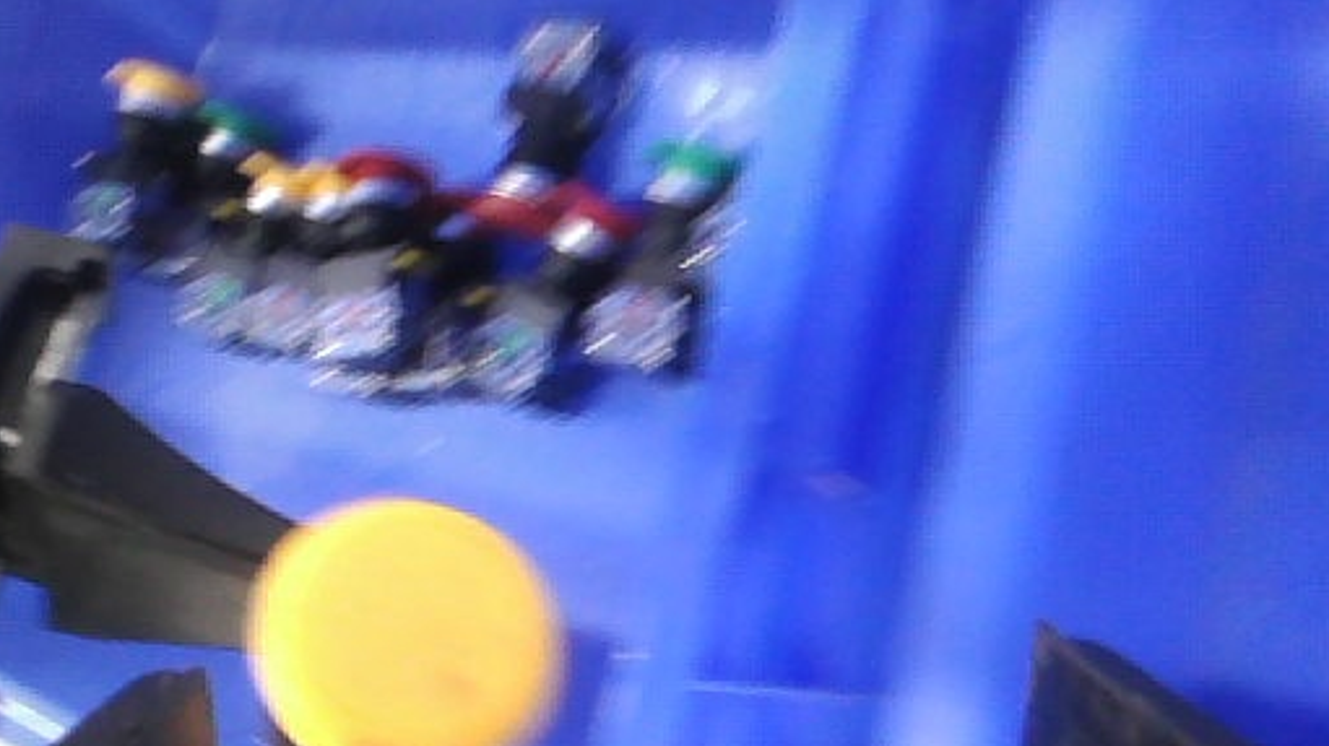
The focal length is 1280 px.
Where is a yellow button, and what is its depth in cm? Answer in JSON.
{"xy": [401, 619], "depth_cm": 16.6}
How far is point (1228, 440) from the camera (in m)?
0.31
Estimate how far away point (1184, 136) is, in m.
0.24
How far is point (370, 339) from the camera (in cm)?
44.2
